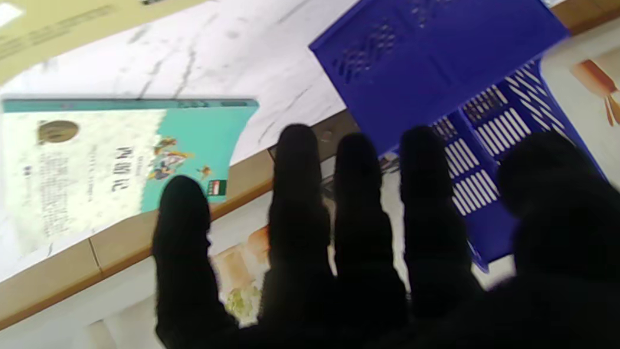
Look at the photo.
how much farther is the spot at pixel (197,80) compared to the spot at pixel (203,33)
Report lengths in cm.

4.1 cm

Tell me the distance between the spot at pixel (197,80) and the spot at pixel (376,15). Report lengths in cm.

16.6 cm

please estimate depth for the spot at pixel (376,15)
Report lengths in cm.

28.4 cm

